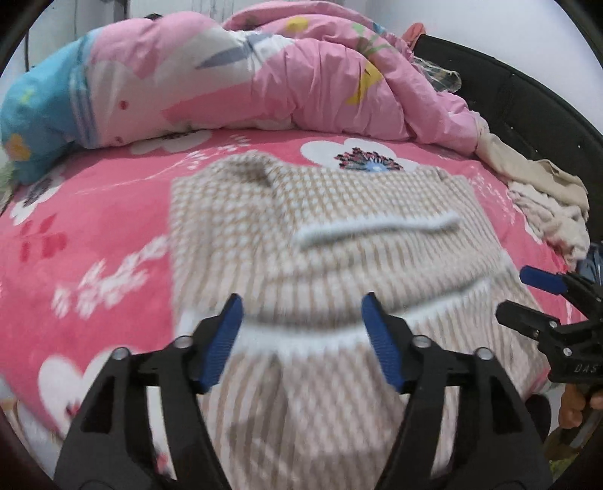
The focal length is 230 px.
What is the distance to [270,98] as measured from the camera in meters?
0.359

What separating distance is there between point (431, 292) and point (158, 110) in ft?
1.660

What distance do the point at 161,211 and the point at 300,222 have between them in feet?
0.611

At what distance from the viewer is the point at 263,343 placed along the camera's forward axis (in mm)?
168

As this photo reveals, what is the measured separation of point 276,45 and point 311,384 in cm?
50.7

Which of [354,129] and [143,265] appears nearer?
[143,265]

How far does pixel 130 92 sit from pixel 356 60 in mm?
439

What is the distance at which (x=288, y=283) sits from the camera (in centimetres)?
19.6

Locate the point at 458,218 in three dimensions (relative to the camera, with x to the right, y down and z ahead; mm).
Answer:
(226, -33, 282)

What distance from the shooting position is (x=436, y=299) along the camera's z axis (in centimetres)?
20.2

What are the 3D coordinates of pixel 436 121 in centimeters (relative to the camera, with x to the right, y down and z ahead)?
(31.1, -27.5, 42.0)

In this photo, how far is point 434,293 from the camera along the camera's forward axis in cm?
20.1

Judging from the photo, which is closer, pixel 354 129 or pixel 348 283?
pixel 348 283

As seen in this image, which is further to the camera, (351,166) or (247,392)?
(351,166)

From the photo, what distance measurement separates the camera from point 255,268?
0.662 ft

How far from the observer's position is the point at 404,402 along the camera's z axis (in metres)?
0.145

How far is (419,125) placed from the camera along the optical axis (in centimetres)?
44.4

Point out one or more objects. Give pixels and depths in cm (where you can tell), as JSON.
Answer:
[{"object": "bunched pink quilt", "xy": [264, 75], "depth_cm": 32.4}, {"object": "pink sheet", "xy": [94, 233]}, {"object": "white trim band", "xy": [377, 228]}]
